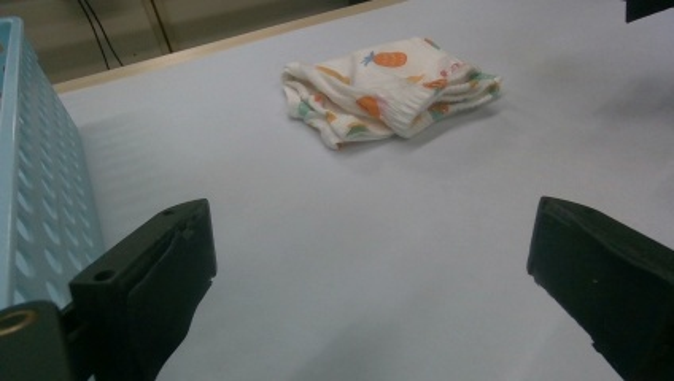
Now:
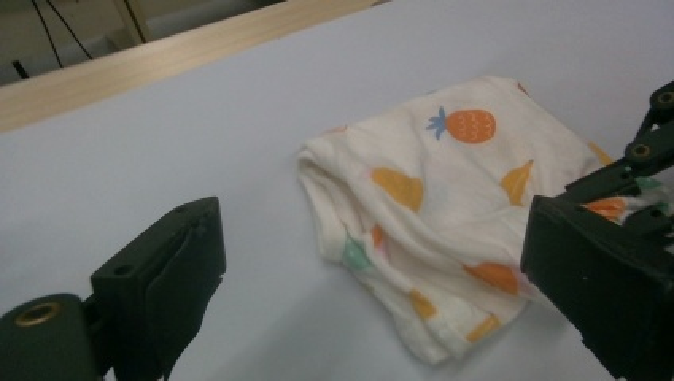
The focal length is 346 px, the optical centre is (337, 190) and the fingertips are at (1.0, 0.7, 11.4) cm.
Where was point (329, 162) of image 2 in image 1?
[298, 71]
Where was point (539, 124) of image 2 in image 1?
[434, 56]
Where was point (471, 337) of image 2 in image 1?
[351, 127]
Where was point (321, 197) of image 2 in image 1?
[292, 90]
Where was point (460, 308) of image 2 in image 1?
[348, 117]
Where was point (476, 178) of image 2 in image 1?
[386, 79]
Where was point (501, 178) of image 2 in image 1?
[404, 78]
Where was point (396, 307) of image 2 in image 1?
[320, 124]
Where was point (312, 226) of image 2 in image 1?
[286, 108]
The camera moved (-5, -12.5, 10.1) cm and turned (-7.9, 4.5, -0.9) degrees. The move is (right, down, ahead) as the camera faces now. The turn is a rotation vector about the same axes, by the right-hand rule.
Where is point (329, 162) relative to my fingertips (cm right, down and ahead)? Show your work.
In image 1: (298, 71)
Lens distortion: small
Without the rotation = (298, 71) rotated by (7.9, -4.5, 0.9) degrees = (269, 12)
Shift in y = 12 − 162 = -150 px
Pixels from centre = 12 − 190 = -178 px
Depth = (focal length × move down − pixels from centre × move ahead) / shift = (346 × (-12.5) − (-178) × 10.1) / (-150) = (-4325 − (-1797.8)) / (-150) = -2527.2 / (-150) = 16.8 cm
Right of the camera = (x − centre x) × depth / focal length = (329 − 337) × 16.8 / 346 = -0.4 cm
Down from the camera = (y − centre y) × depth / focal length = (162 − 190) × 16.8 / 346 = -1.4 cm
Offset = (right, down, depth) − fingertips = (-0.4, -1.4, 16.8) − (1.0, 0.7, 11.4) = (-1.4, -2.1, 5.4) cm
If I closed now, would that point be between the fingertips? no
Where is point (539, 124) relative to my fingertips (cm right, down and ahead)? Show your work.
In image 1: (434, 56)
Lens distortion: small
Without the rotation = (434, 56) rotated by (7.9, -4.5, 0.9) degrees = (413, 2)
Shift in x = 413 − 539 = -126 px
Pixels from centre = 413 − 337 = 76 px
Depth = (focal length × move right − pixels from centre × move ahead) / shift = (346 × (-5) − 76 × 10.1) / (-126) = (-1730 − 767.6) / (-126) = -2497.6 / (-126) = 19.8 cm
Right of the camera = (x − centre x) × depth / focal length = (539 − 337) × 19.8 / 346 = 11.6 cm
Down from the camera = (y − centre y) × depth / focal length = (124 − 190) × 19.8 / 346 = -3.8 cm
Offset = (right, down, depth) − fingertips = (11.6, -3.8, 19.8) − (1.0, 0.7, 11.4) = (10.6, -4.5, 8.4) cm
If I closed now, would that point be between the fingertips? no
